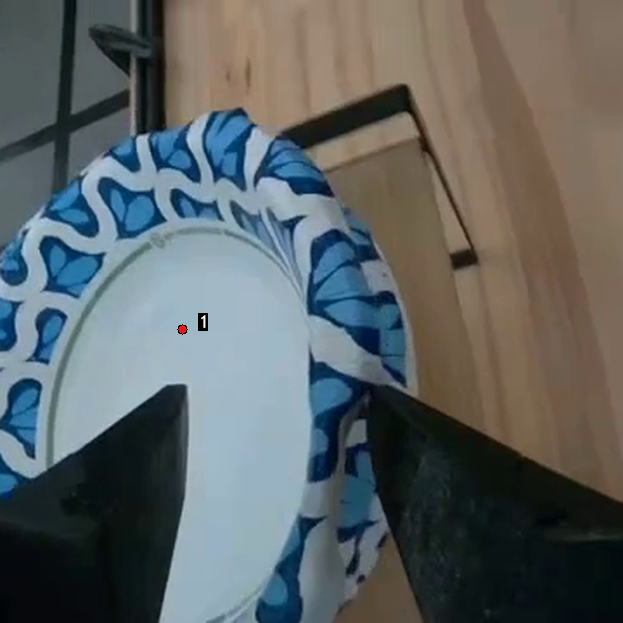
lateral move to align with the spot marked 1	3 cm to the left
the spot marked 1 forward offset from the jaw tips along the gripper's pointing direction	10 cm
